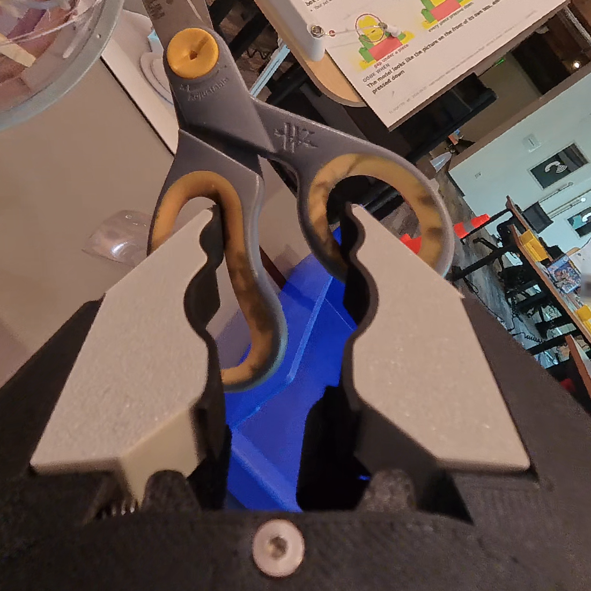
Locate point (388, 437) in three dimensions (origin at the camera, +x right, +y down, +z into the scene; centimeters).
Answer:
(1.4, 2.2, 7.1)

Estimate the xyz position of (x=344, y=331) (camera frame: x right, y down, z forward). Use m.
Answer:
(0.055, 0.037, 0.500)

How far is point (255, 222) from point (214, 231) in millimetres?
20

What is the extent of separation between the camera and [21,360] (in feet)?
0.749

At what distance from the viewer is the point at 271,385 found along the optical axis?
0.755 feet

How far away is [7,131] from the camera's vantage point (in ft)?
0.934

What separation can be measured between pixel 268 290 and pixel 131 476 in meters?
0.076

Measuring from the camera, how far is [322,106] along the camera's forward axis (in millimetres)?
1397

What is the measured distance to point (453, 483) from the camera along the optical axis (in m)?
0.065

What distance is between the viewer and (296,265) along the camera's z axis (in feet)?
1.606

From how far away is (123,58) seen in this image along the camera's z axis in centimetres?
42.9

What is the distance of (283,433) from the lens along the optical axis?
0.350 m

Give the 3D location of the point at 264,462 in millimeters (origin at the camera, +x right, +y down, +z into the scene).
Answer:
(-18, 92, 253)

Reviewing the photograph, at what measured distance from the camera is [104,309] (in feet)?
0.290
